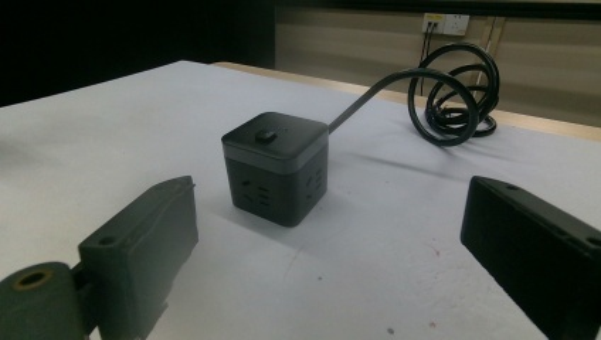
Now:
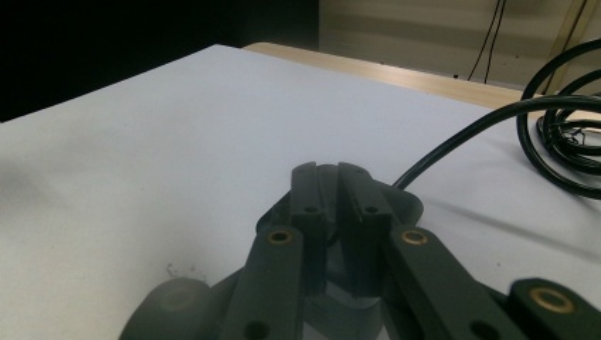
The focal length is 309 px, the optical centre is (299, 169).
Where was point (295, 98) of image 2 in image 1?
[251, 96]
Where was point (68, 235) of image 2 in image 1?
[62, 181]
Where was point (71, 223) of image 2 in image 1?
[64, 173]
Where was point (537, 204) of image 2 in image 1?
[418, 153]
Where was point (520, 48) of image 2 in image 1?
hidden
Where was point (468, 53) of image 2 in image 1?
[404, 86]
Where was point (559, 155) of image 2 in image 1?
[435, 125]
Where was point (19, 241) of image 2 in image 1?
[17, 185]
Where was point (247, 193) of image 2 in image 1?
[212, 152]
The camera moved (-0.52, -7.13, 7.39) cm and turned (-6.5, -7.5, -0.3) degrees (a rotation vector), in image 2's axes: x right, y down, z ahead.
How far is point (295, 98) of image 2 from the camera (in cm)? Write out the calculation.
In image 1: (251, 96)
Lens distortion: small
Without the rotation = (251, 96) rotated by (6.5, 7.5, 0.3) degrees = (291, 59)
Shift in y = 59 − 98 = -39 px
Pixels from centre = 59 − 169 = -110 px
Depth = (focal length × move down − pixels from centre × move ahead) ÷ shift = (309 × (-7.13) − (-110) × 7.39) ÷ (-39) = (-2203.17 − (-812.9)) ÷ (-39) = -1390.27 ÷ (-39) = 35.6 cm
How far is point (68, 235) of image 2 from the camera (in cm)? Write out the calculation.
In image 1: (62, 181)
Lens distortion: small
Without the rotation = (62, 181) rotated by (6.5, 7.5, 0.3) degrees = (120, 145)
Shift in y = 145 − 235 = -90 px
Pixels from centre = 145 − 169 = -24 px
Depth = (focal length × move down − pixels from centre × move ahead) ÷ shift = (309 × (-7.13) − (-24) × 7.39) ÷ (-90) = (-2203.17 − (-177.36)) ÷ (-90) = -2025.81 ÷ (-90) = 22.5 cm
